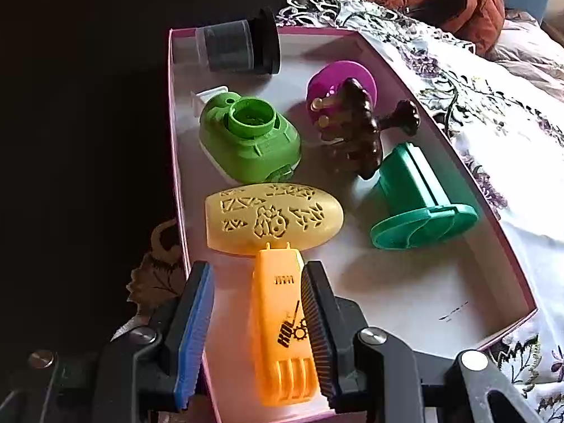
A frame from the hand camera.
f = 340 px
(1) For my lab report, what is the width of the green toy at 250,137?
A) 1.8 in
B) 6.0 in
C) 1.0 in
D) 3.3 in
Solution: A)
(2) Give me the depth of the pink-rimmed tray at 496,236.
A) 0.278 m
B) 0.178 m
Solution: B)
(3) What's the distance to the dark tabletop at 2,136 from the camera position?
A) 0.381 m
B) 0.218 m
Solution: B)
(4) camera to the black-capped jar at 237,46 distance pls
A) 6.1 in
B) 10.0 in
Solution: B)
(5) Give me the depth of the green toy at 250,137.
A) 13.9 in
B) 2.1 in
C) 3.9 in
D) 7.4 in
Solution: D)
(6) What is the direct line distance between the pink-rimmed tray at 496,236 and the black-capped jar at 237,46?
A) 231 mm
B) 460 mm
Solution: A)
